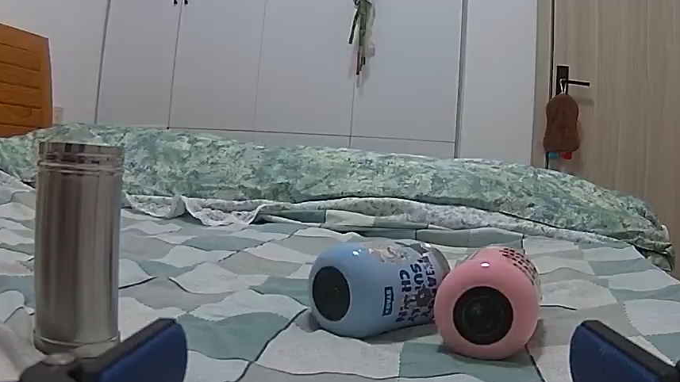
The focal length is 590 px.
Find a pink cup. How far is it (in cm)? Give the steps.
Pixel: (486, 303)
Endpoints: (434, 303), (539, 303)
Span in pixels = 539 - 434 = 105 px
Real span ≈ 8.1 cm
Depth = focal length * real span / span in pixels = 590 * 8.1 / 105 = 45.5 cm
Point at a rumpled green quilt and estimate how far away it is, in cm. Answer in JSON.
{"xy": [379, 181], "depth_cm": 121.8}
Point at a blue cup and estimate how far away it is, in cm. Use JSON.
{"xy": [375, 292], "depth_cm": 47.0}
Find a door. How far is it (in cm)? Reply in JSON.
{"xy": [637, 58], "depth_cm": 225.7}
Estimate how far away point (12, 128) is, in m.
1.952
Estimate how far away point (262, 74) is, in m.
2.505
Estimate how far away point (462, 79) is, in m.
2.373
